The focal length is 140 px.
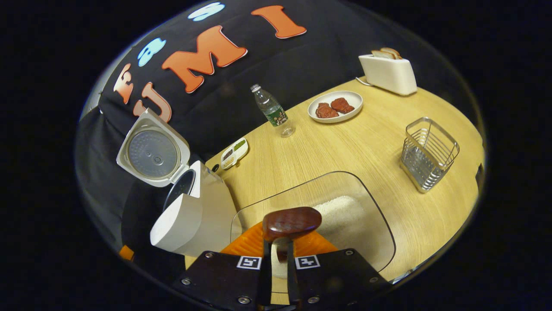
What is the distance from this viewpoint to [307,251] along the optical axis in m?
0.079

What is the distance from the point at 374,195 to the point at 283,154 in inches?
11.24

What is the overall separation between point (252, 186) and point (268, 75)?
52.5 cm

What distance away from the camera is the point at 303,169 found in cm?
33.4

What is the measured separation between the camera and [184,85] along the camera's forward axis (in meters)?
0.466

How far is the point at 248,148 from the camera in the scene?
578 millimetres

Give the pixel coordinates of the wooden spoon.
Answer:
(291, 222)

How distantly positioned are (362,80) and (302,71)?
282mm

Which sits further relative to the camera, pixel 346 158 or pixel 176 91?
pixel 176 91

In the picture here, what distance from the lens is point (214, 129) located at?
68.6cm

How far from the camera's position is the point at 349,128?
1.097 ft

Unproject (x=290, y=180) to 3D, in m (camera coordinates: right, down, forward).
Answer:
(0.030, 0.062, 0.334)

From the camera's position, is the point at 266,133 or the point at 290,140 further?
the point at 266,133

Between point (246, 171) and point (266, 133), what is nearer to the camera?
point (246, 171)

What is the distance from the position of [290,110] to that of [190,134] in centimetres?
56.9

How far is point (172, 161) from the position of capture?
0.351m

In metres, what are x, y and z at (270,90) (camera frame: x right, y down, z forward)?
(-0.035, -0.358, 0.570)

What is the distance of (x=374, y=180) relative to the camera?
21.1 centimetres
